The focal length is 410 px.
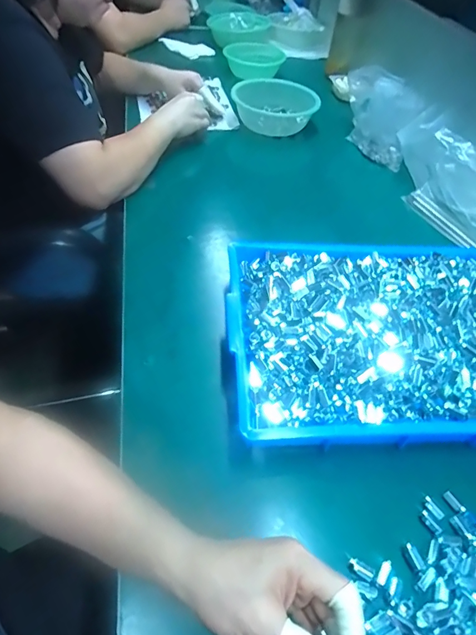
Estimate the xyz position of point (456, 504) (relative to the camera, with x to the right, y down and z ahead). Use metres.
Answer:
(0.209, 0.178, 0.391)

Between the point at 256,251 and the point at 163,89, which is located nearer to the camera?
the point at 256,251

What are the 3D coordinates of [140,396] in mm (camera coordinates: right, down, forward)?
(-107, 87, 454)

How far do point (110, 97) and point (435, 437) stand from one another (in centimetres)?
93.9

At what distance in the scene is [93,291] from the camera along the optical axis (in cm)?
96.2

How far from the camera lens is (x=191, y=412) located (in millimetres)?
445

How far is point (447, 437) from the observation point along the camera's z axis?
417mm

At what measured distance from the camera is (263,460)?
1.391ft

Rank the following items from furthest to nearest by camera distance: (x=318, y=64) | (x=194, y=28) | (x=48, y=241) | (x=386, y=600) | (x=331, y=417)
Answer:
1. (x=194, y=28)
2. (x=318, y=64)
3. (x=48, y=241)
4. (x=331, y=417)
5. (x=386, y=600)

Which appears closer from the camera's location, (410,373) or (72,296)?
(410,373)

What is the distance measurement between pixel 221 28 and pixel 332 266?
1.081 metres

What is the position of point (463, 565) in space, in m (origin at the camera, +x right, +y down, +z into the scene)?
(0.193, 0.213, 0.351)

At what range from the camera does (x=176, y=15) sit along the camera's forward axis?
1213 millimetres

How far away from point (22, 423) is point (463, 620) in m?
0.396

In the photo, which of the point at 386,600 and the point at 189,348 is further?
the point at 189,348

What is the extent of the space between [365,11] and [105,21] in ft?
2.087

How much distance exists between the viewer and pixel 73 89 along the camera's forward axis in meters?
0.676

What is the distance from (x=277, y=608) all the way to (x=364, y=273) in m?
0.356

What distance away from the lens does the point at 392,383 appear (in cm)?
41.7

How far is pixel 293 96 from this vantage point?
3.140 feet

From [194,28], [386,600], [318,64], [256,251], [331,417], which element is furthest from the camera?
[194,28]

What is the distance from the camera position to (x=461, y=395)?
0.418 meters

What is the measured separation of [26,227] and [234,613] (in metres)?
0.790
